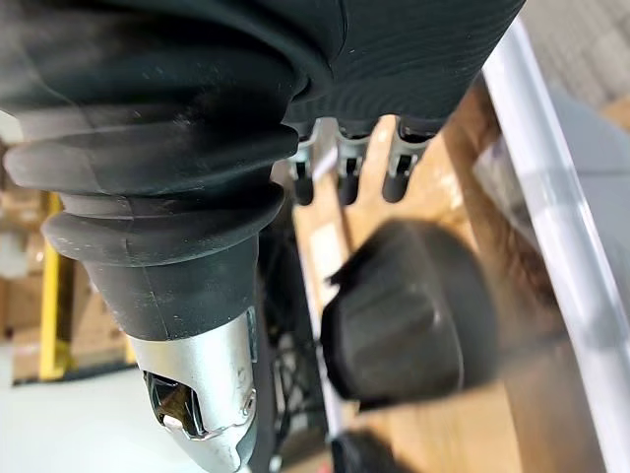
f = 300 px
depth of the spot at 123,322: 2.8 inches
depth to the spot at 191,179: 2.1 inches
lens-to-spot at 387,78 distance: 3.2 inches
